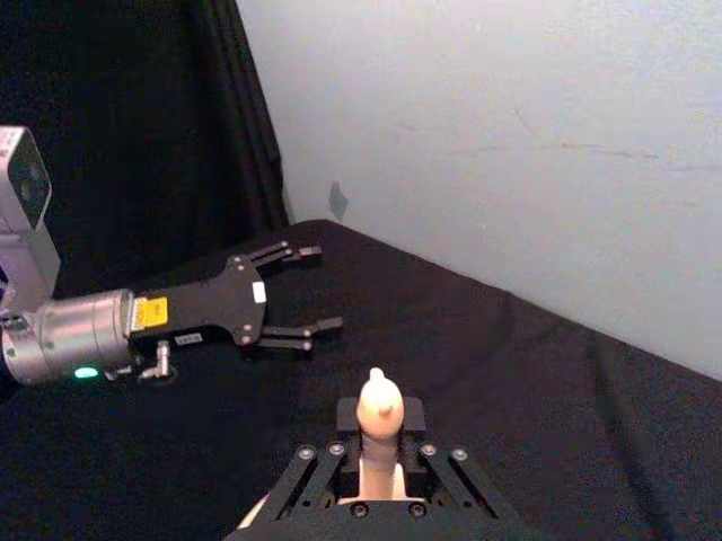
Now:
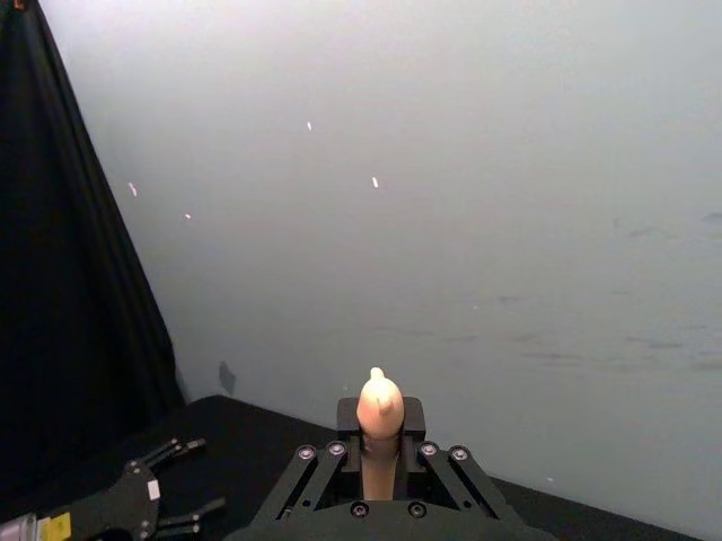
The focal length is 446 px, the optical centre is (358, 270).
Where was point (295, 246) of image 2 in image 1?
[458, 21]
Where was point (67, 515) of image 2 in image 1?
[164, 299]
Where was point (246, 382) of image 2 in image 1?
[358, 209]
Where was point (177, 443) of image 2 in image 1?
[288, 247]
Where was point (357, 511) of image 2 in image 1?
on the gripper
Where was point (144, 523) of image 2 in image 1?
[247, 327]
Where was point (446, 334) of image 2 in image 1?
[680, 162]
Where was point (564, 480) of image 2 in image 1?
out of view
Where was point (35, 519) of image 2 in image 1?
[132, 296]
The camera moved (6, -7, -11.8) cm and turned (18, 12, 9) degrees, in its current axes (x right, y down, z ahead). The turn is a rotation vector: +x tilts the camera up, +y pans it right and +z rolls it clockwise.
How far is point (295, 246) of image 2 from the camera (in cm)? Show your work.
In image 1: (458, 21)
Lens distortion: small
With the camera's turn undone = (458, 21) rotated by (-18, -12, -9) degrees = (332, 180)
Disparity in y = 180 - 246 = -66 px
Pixels from centre = 180 - 270 = -90 px
Depth = (focal length * move down - pixels from centre * move ahead) / disparity = (446 * (-7) - (-90) * (-11.8)) / (-66) = (-3122 - 1062) / (-66) = -4184 / (-66) = 63.4 cm
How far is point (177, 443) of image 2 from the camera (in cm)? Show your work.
In image 1: (288, 247)
Lens distortion: small
With the camera's turn undone = (288, 247) rotated by (-18, -12, -9) degrees = (191, 413)
Disparity in y = 413 - 443 = -30 px
Pixels from centre = 413 - 270 = 143 px
Depth = (focal length * move down - pixels from centre * move ahead) / disparity = (446 * (-7) - 143 * (-11.8)) / (-30) = (-3122 - (-1687.4)) / (-30) = -1434.6 / (-30) = 47.8 cm
